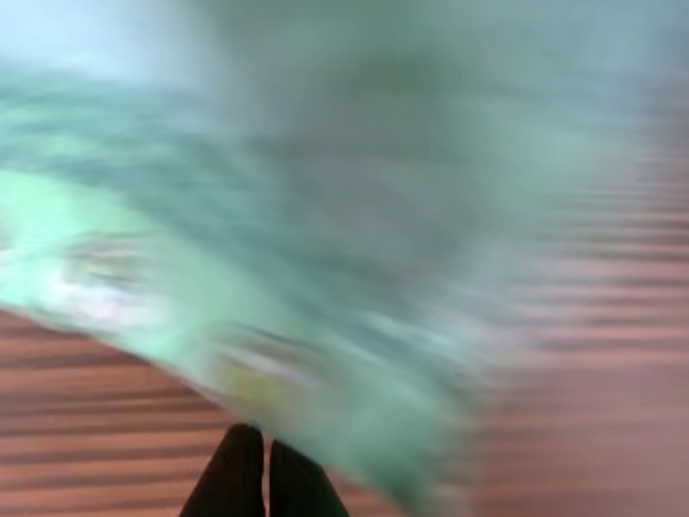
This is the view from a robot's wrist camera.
How much more remote from the camera is the point at column 42, row 474 than the point at column 169, row 181? Report lengths in m.
0.030

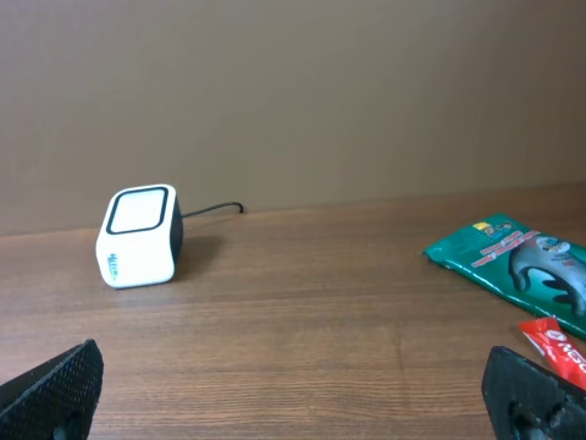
How much more remote from the camera is the point at column 289, row 26 than the point at column 43, row 396? Report lengths in m.
0.452

